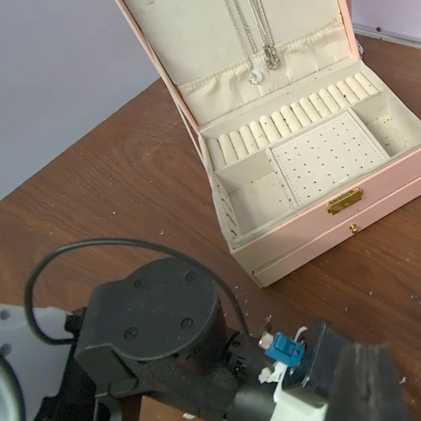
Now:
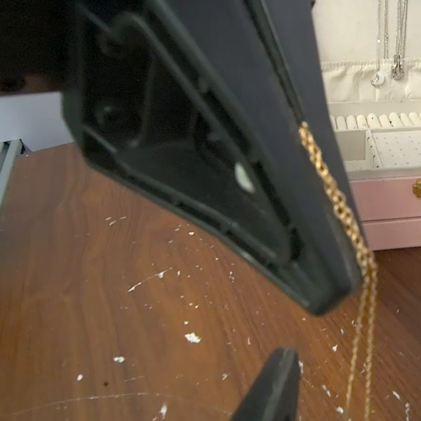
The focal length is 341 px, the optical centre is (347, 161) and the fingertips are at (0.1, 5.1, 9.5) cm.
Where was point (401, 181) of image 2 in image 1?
[315, 210]
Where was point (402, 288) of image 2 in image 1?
[343, 285]
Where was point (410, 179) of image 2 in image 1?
[322, 205]
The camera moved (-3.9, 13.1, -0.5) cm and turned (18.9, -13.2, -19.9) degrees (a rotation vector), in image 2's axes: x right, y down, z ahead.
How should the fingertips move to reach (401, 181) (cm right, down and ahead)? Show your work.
Same point in image 1: (315, 210)
Lens distortion: small
With the camera's turn undone = (315, 210) rotated by (-18.9, 13.2, 19.9) degrees = (356, 332)
Shift in y = 332 − 181 = 151 px
Pixels from centre = 332 − 161 = 171 px
Depth = (focal length × move down − pixels from centre × move ahead) / shift = (341 × 13.1 − 171 × (-0.5)) / 151 = (4467.1 − (-85.5)) / 151 = 4552.6 / 151 = 30.1 cm
Right of the camera = (x − centre x) × depth / focal length = (401 − 347) × 30.1 / 341 = 4.8 cm
Down from the camera = (y − centre y) × depth / focal length = (181 − 161) × 30.1 / 341 = 1.8 cm
From the fingertips = (right, down, depth) − fingertips = (4.8, 1.8, 30.1) − (0.1, 5.1, 9.5) = (4.7, -3.3, 20.6) cm
Between the fingers? no
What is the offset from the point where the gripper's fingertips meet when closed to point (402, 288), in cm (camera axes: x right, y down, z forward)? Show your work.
Same point in image 1: (343, 285)
Lens distortion: small
With the camera's turn undone = (343, 285) rotated by (-18.9, 13.2, 19.9) degrees = (355, 440)
Shift in y = 440 − 288 = 152 px
Pixels from centre = 440 − 161 = 279 px
Depth = (focal length × move down − pixels from centre × move ahead) / shift = (341 × 13.1 − 279 × (-0.5)) / 152 = (4467.1 − (-139.5)) / 152 = 4606.6 / 152 = 30.3 cm
Right of the camera ≈ 4.8 cm
Down from the camera ≈ 10.5 cm
From the fingertips = (right, down, depth) − fingertips = (4.8, 10.5, 30.3) − (0.1, 5.1, 9.5) = (4.7, 5.4, 20.8) cm
Between the fingers? no
